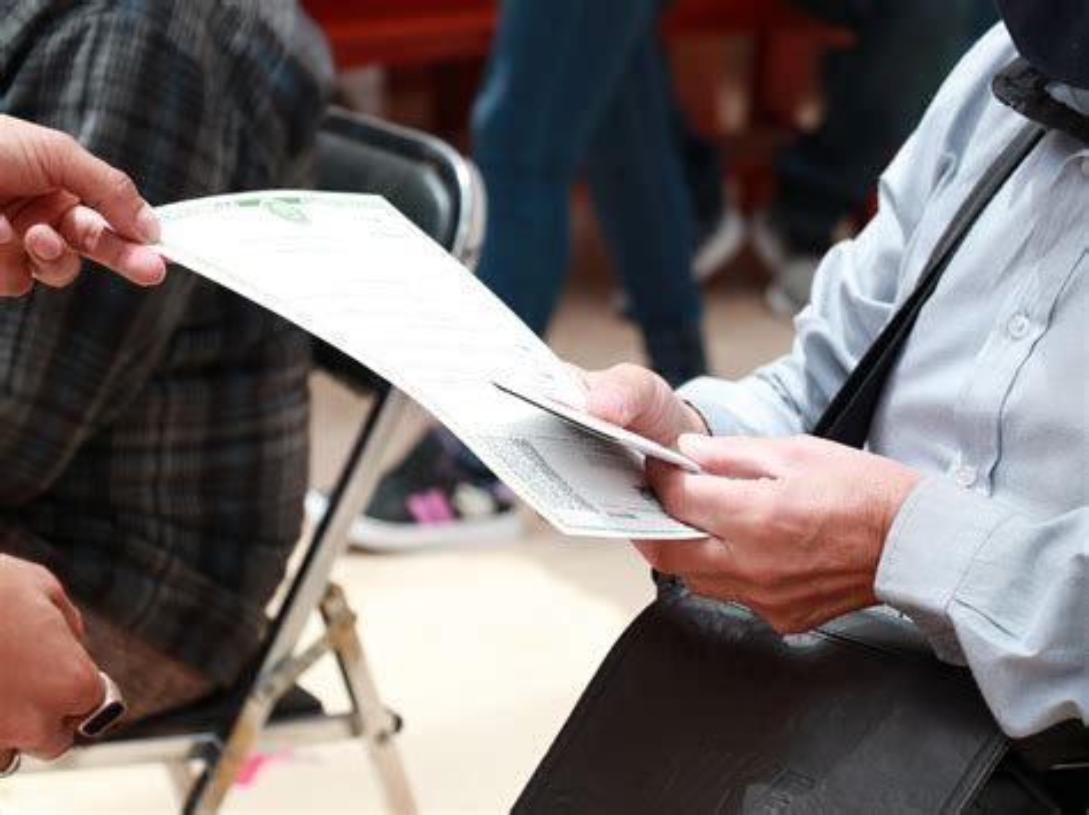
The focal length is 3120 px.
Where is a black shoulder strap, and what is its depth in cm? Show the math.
Pixel: (906, 315)
Opposite edges: (832, 439), (1030, 125)
Apparent size = sqrt((1030 - 832)**2 + (439 - 125)**2) = 371 px
Actual size ~ 20.4 cm
Depth = focal length * actual size / apparent size = 3120 * 20.4 / 371 = 171.6 cm
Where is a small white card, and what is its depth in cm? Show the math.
Pixel: (600, 428)
Opposite edges: (495, 382), (701, 471)
Apparent size = sqrt((701 - 495)**2 + (471 - 382)**2) = 224 px
Actual size ~ 11.0 cm
Depth = focal length * actual size / apparent size = 3120 * 11.0 / 224 = 153.2 cm
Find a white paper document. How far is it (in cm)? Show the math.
Pixel: (423, 343)
Opposite edges: (221, 196), (694, 536)
Apparent size = sqrt((694 - 221)**2 + (536 - 196)**2) = 583 px
Actual size ~ 29.6 cm
Depth = focal length * actual size / apparent size = 3120 * 29.6 / 583 = 158.4 cm
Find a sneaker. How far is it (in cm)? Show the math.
Pixel: (430, 501)
Opposite edges: (306, 515), (513, 494)
Apparent size = sqrt((513 - 306)**2 + (515 - 494)**2) = 208 px
Actual size ~ 21.2 cm
Depth = focal length * actual size / apparent size = 3120 * 21.2 / 208 = 318.0 cm
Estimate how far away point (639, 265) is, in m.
3.40
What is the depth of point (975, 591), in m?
1.52
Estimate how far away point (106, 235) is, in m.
1.64
